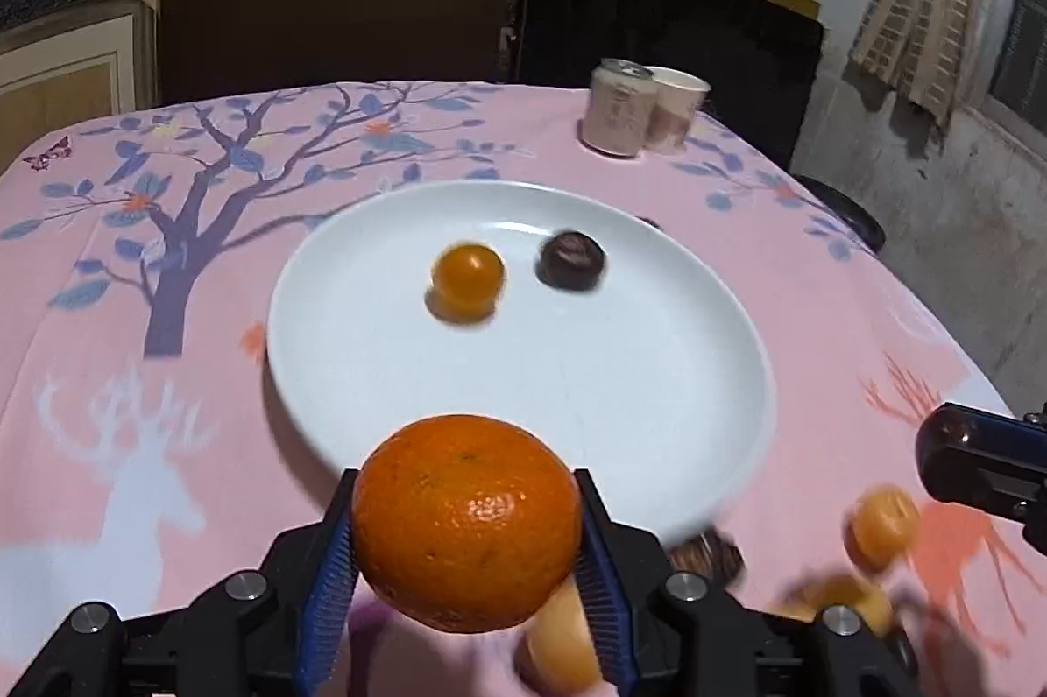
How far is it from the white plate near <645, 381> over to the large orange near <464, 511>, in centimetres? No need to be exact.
21 cm

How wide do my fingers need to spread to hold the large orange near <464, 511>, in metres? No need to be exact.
0.04 m

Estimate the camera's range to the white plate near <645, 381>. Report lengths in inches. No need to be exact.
11 in

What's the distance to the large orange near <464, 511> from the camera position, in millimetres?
90 mm

